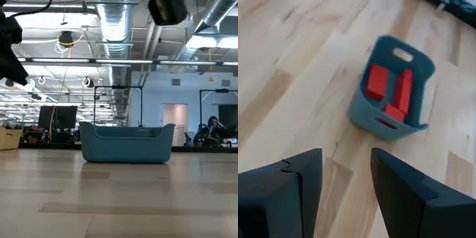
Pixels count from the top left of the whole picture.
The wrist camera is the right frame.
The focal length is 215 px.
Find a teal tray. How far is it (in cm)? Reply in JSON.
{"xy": [368, 113], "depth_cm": 26.8}
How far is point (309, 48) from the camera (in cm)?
35.4
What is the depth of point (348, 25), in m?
0.417
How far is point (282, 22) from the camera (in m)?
0.364
